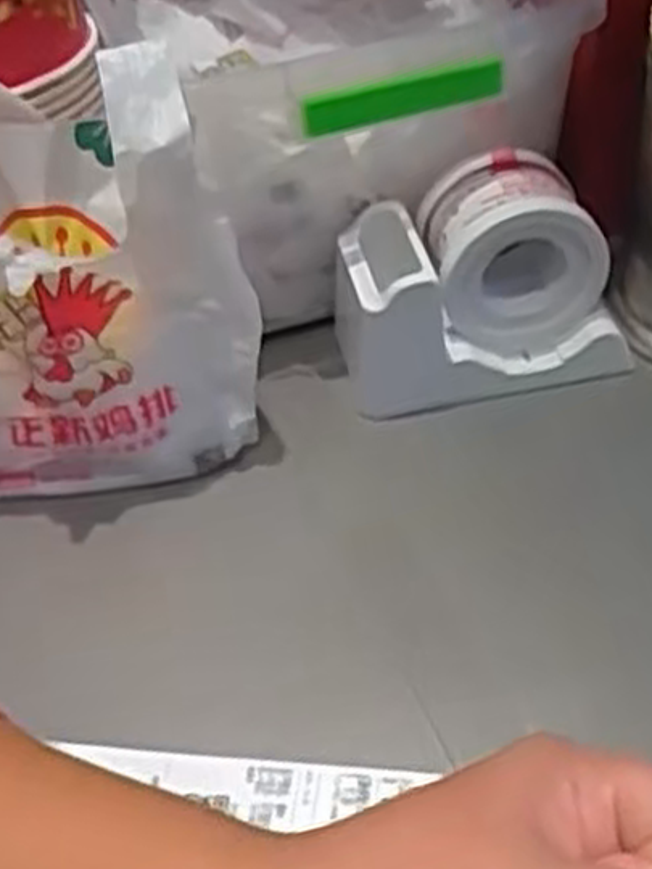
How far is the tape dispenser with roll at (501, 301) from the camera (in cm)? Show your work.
Endpoints: (334, 309), (609, 250)
True span ≈ 15.3 cm
Span in pixels = sqrt((609 - 334)^2 + (309 - 250)^2) = 281 px
Focal length ≈ 1190 px
Distance from the camera = focal length * true span / span in pixels = 1190 * 15.3 / 281 = 64.8 cm
